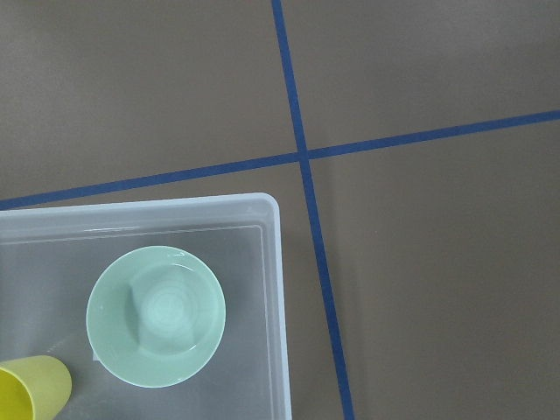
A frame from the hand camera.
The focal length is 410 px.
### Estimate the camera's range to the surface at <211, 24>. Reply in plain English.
It's 428 mm away.

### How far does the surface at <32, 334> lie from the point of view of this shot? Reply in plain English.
About 387 mm.

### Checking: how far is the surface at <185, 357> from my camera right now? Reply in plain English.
Maybe 385 mm.

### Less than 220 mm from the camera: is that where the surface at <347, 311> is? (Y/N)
N

